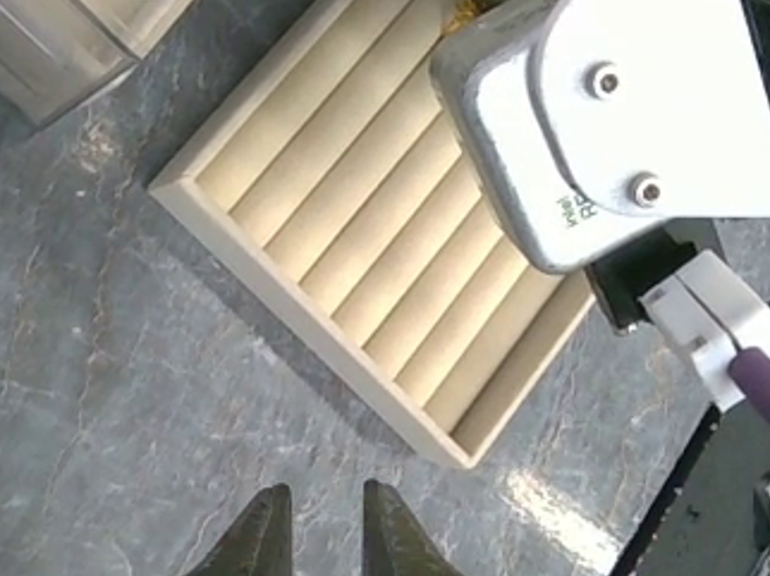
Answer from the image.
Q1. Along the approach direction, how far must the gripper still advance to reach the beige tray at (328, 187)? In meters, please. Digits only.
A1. 0.151

